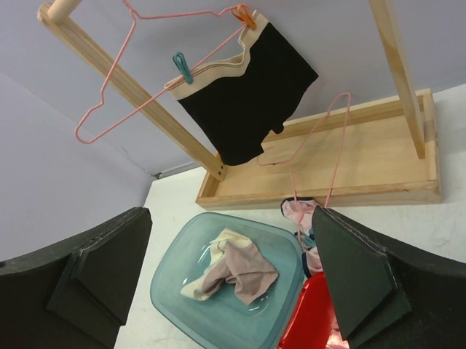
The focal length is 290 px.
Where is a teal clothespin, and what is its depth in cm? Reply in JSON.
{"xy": [178, 57], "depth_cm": 51.2}
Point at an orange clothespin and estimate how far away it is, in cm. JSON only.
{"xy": [242, 12], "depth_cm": 53.4}
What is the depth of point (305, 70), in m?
0.64
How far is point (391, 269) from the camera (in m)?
0.08
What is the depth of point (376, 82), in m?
0.66
